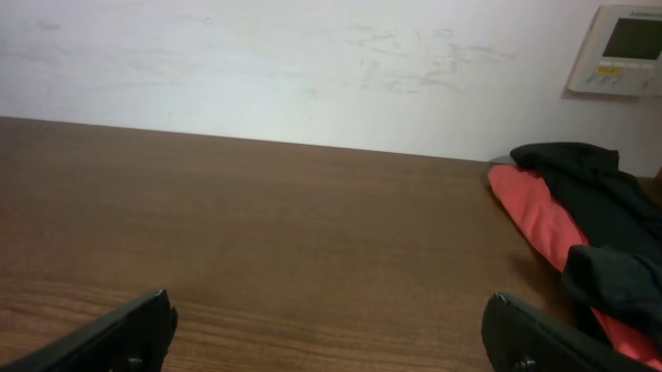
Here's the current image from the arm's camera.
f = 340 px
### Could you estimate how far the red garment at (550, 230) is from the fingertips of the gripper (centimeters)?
40.5

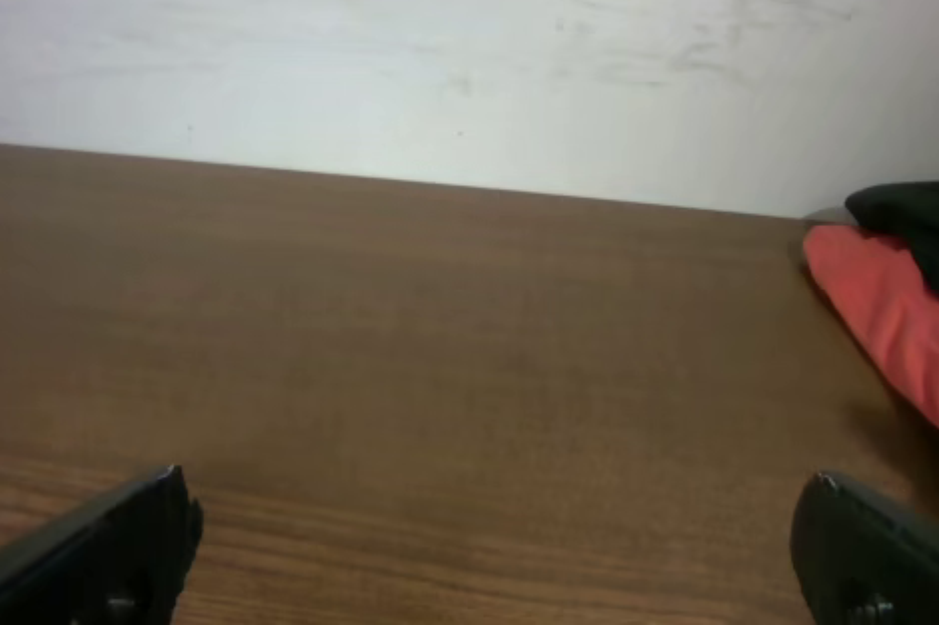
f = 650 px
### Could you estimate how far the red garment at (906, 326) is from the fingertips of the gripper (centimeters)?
42.4

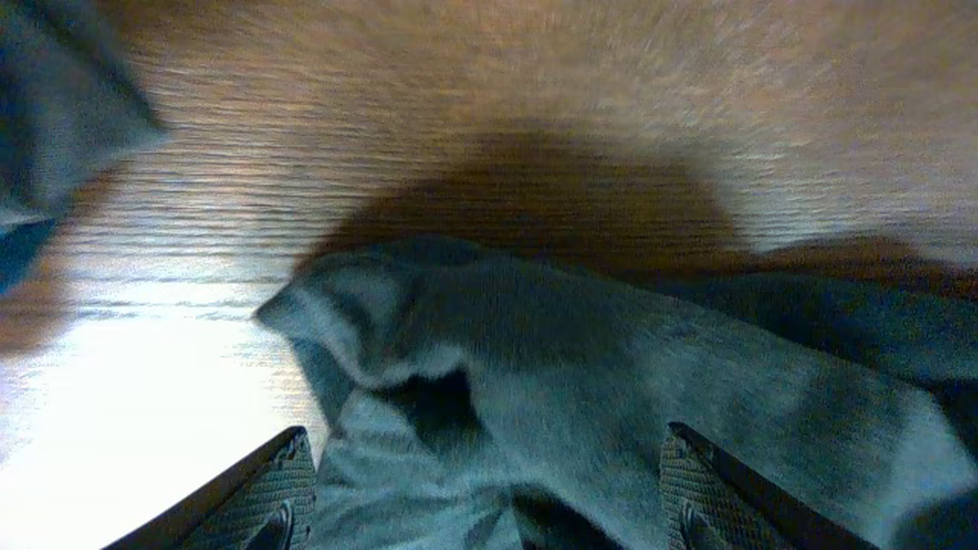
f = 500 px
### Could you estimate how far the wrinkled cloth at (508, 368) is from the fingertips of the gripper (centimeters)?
1.6

